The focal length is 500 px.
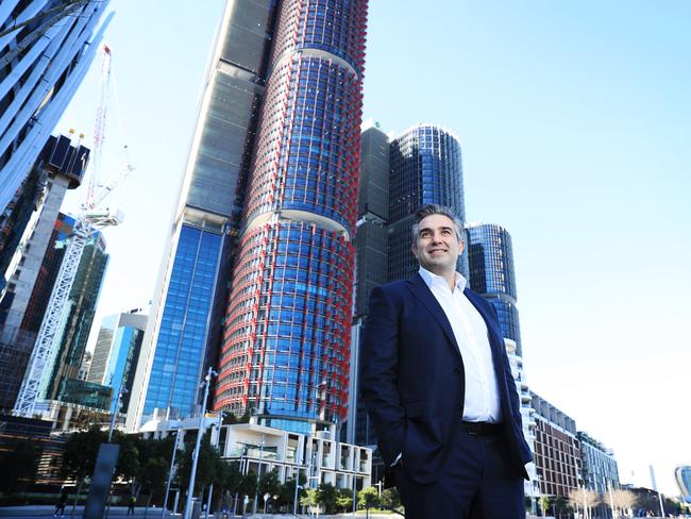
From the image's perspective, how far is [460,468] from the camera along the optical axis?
11.8ft

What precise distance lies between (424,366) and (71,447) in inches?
1705

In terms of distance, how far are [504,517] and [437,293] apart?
1.85 metres

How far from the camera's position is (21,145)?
98.0 feet

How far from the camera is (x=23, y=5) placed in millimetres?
26062

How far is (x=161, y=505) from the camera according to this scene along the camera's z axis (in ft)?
247

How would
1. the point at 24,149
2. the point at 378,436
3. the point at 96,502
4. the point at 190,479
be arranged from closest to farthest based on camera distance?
1. the point at 378,436
2. the point at 96,502
3. the point at 24,149
4. the point at 190,479

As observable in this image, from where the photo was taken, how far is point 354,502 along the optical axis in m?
71.9

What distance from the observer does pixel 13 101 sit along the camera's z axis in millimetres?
26203

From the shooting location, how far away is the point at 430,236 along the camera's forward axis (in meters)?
4.77

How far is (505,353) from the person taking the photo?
14.5 ft

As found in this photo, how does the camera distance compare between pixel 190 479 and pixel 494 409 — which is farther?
pixel 190 479

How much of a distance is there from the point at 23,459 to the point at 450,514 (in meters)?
54.3

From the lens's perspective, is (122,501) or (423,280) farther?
(122,501)

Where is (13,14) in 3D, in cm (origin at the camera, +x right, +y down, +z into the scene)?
(-1680, -1239, 2533)

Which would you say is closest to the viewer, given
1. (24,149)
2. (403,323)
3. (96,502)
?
(403,323)

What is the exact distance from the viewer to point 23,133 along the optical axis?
102 ft

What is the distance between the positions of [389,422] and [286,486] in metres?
65.5

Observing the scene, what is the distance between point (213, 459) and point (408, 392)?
45.6m

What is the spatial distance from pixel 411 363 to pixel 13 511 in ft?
158

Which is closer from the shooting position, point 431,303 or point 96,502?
point 431,303

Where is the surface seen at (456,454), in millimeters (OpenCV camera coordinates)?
(808, 1419, 3643)

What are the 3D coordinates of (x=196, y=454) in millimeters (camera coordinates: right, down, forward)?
(-11211, 14642, 37594)
